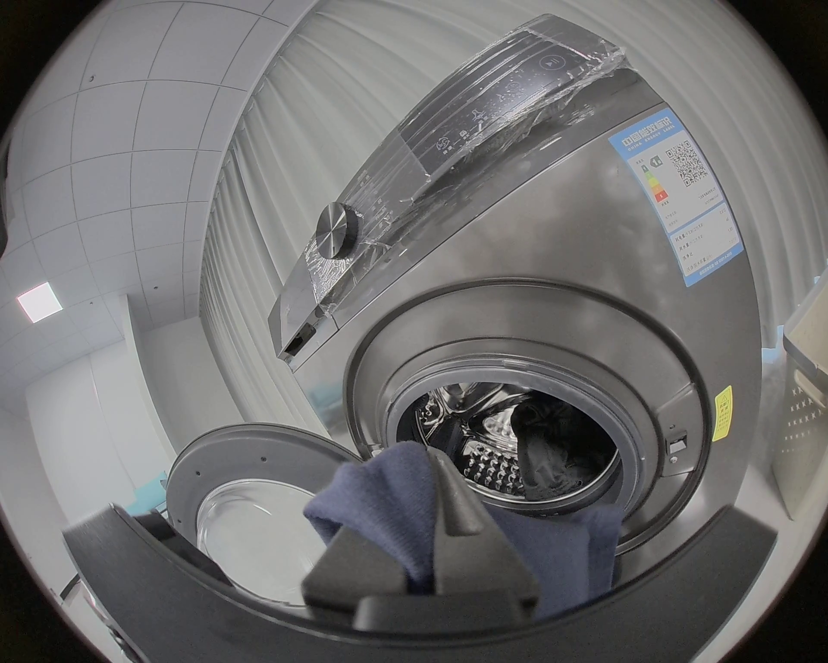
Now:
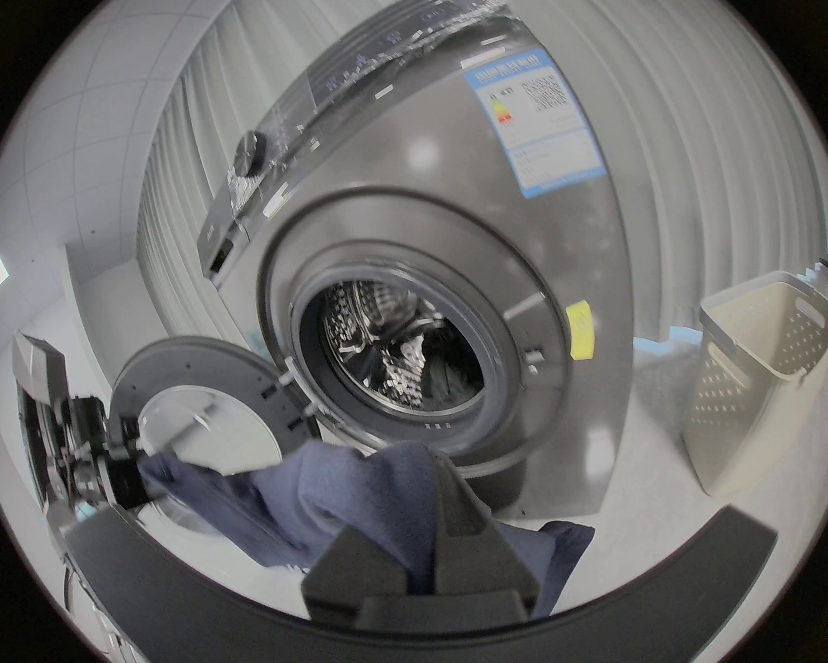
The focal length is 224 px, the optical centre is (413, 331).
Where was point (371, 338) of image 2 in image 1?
[450, 411]
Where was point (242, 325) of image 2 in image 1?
[321, 410]
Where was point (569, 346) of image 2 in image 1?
[711, 431]
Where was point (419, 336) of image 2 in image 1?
[507, 409]
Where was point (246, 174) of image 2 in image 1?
[334, 255]
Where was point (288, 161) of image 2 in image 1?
[393, 242]
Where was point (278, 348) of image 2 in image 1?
[365, 441]
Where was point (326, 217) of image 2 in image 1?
[442, 310]
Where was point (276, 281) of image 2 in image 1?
[370, 374]
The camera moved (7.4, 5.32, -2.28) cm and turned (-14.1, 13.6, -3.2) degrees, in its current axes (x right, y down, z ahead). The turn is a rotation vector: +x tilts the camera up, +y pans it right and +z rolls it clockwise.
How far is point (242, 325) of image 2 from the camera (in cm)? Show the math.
In image 1: (321, 410)
Lens distortion: too large to triangulate
Depth: about 37.3 cm
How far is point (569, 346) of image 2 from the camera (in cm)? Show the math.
In image 1: (711, 431)
Lens distortion: too large to triangulate
Depth: about 17.9 cm
